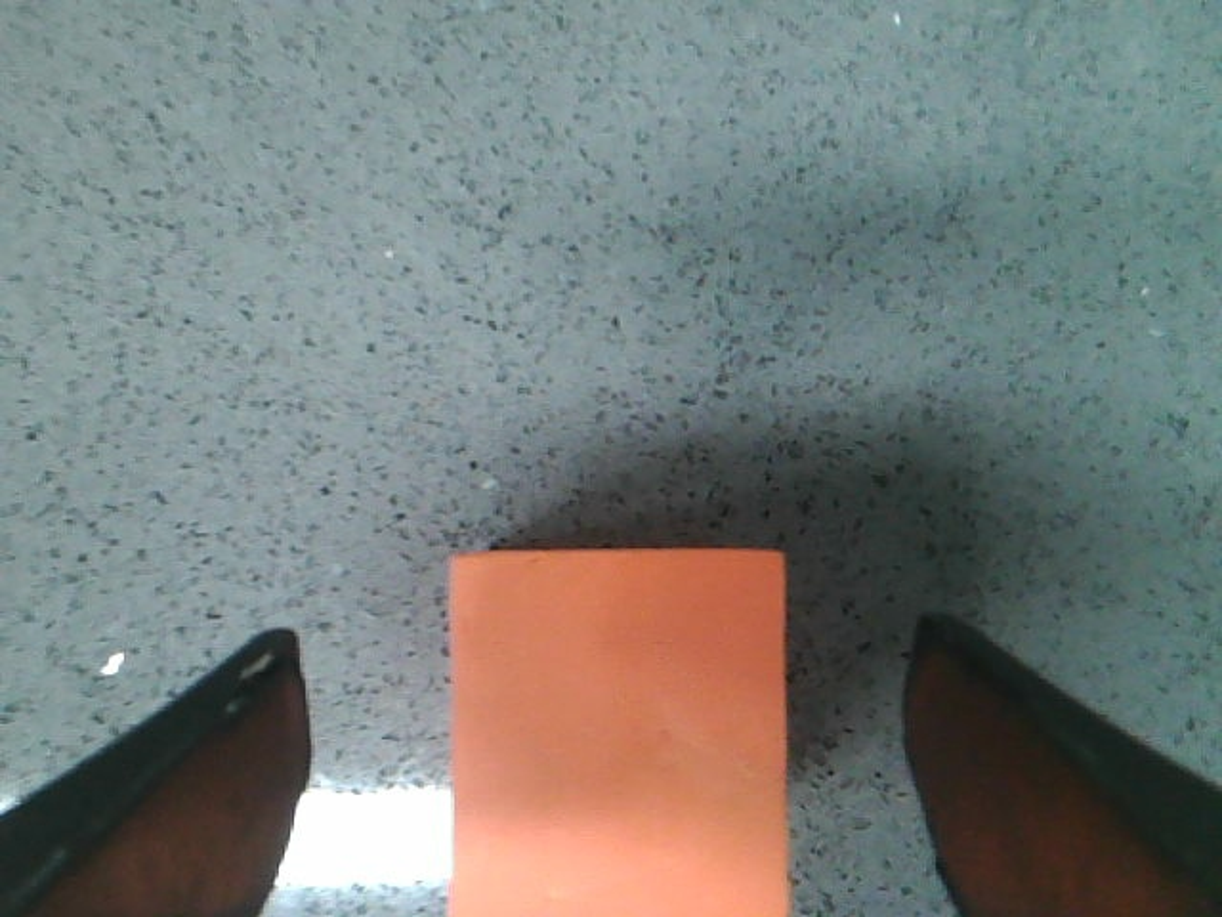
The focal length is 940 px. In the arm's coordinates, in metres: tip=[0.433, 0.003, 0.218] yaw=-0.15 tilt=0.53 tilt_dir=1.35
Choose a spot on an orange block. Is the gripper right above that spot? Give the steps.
Orange block: pixel (621, 673)
Where the gripper would land: (616, 666)
Gap right in the image ≈ 0.000 m
Gap up in the image ≈ -0.002 m
Image right, in the arm's axes = (cos(yaw), sin(yaw)) = (cos(-0.15), sin(-0.15)) = (0.989, -0.149)
Image up, in the arm's axes = (-sin(yaw), cos(yaw)) = (0.149, 0.989)
Move = gap right * image right + gap up * image up = 0.000 * (0.989, -0.149) + (-0.002) * (0.149, 0.989) = (0.000, -0.002) m
New position = tip + move = (0.433, 0.003) + (0.000, -0.002) = (0.433, 0.001) m
Distance to move = sqrt(0.000^2 + (-0.002)^2) = 0.002 m
Lined up (within 0.02 m)? 0.002 < 0.02, so yes
